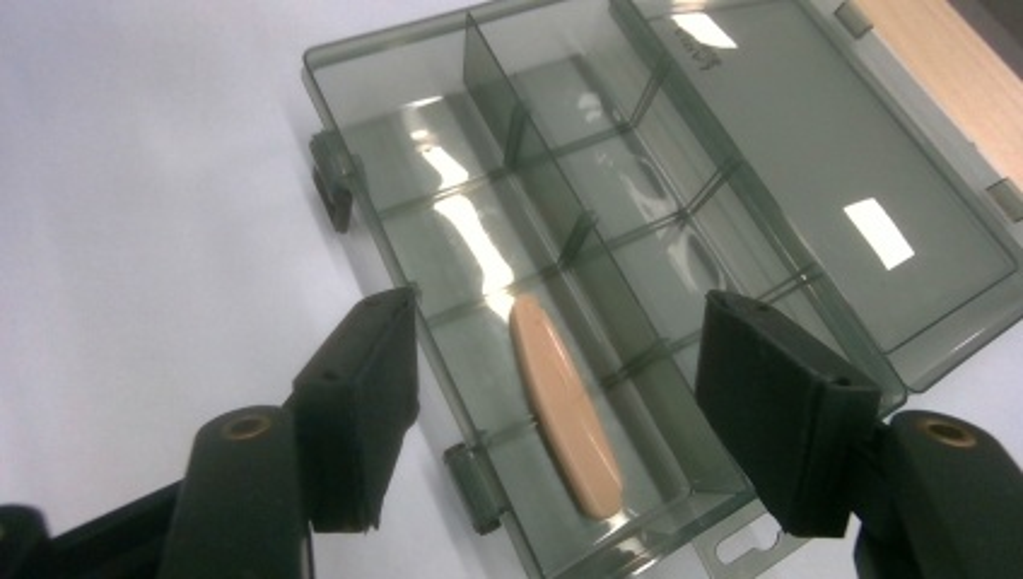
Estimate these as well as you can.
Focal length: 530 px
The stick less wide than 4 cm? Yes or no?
yes

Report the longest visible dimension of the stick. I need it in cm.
8.0

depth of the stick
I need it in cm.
18.0

